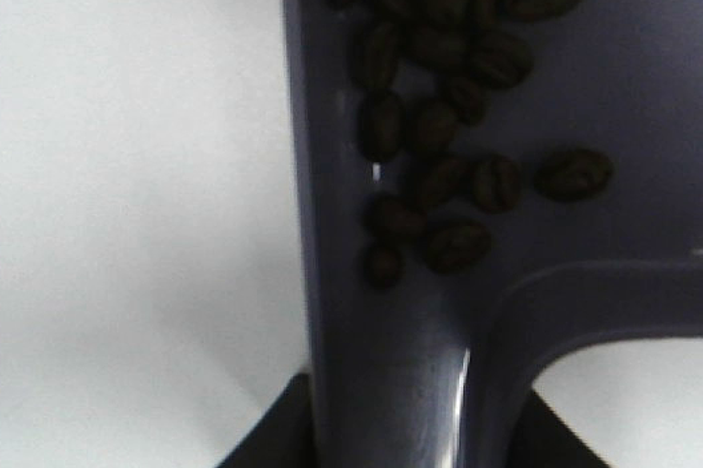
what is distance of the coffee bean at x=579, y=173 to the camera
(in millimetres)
120 mm

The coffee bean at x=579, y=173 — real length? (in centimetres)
1.4 cm

